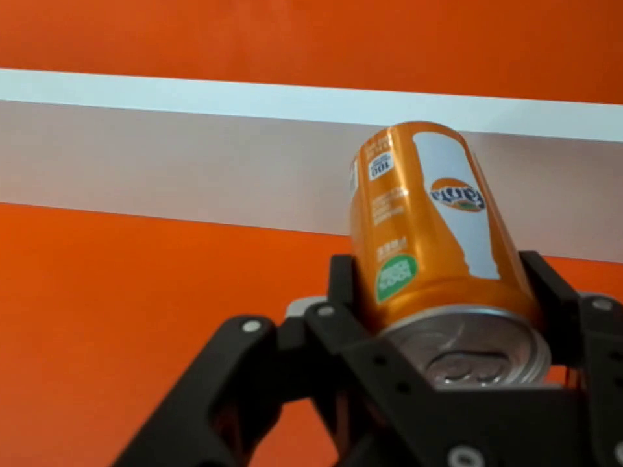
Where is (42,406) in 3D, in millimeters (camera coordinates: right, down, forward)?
(-241, 156, 449)

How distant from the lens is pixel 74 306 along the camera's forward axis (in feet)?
1.585

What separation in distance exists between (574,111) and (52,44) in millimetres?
659

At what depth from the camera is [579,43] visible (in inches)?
21.59

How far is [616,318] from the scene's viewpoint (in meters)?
0.112

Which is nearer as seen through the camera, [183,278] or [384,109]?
[384,109]

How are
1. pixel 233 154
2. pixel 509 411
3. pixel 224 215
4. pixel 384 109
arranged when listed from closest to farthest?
1. pixel 509 411
2. pixel 384 109
3. pixel 233 154
4. pixel 224 215

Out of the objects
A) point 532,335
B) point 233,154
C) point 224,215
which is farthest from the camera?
point 224,215

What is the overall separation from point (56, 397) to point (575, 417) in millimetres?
474

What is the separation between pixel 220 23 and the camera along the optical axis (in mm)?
634

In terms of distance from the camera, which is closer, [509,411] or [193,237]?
[509,411]

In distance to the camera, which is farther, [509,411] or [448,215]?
[448,215]

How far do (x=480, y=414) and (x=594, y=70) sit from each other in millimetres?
584

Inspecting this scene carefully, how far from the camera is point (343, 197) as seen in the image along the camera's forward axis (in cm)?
38.7

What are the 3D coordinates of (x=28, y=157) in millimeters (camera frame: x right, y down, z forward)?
(-236, -64, 416)

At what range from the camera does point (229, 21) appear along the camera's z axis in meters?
0.632

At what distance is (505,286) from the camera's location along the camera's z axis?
12.8 centimetres

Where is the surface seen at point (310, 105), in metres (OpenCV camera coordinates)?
(0.000, -0.080, 0.297)

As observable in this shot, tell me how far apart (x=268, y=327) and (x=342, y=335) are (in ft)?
0.062

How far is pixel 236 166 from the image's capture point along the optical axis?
36.7 centimetres

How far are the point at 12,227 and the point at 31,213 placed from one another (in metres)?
0.023

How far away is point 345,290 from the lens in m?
0.141

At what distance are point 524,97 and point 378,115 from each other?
331 mm
